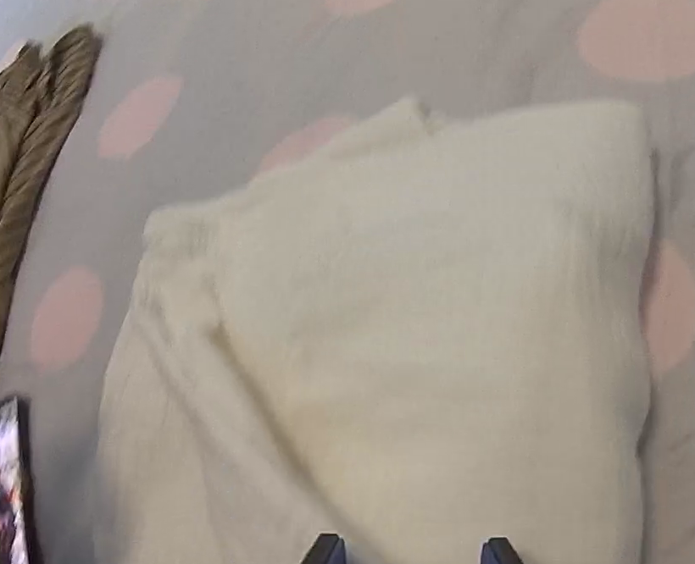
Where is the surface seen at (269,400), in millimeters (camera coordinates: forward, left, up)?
(245, 31, -46)

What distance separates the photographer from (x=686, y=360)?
22.5 centimetres

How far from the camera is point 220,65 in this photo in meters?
0.42

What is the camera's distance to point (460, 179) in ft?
0.80

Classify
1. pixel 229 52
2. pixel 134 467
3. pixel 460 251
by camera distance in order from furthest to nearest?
pixel 229 52 > pixel 134 467 > pixel 460 251

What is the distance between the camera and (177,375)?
28.2 centimetres

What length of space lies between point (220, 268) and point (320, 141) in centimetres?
9.5

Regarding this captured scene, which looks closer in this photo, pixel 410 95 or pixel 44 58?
pixel 410 95

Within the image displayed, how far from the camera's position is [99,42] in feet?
1.75

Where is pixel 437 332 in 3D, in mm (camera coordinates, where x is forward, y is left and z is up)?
(209, -30, -17)

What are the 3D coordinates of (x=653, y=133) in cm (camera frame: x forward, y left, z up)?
(26.7, -13.8, 7.4)

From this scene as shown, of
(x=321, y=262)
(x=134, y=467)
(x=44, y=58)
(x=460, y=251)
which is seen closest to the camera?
(x=460, y=251)

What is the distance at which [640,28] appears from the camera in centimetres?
29.4

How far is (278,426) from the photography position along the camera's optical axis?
0.784 ft

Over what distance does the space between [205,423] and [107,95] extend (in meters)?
0.34

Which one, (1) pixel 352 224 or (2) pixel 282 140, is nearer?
(1) pixel 352 224

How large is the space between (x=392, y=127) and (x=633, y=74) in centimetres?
12.3

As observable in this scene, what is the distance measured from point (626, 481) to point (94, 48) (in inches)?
21.31

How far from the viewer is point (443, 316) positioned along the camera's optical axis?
0.21 metres

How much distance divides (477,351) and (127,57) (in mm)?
429

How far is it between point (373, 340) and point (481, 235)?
2.08 inches

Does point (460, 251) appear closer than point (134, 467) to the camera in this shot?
Yes

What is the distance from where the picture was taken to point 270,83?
15.32 inches
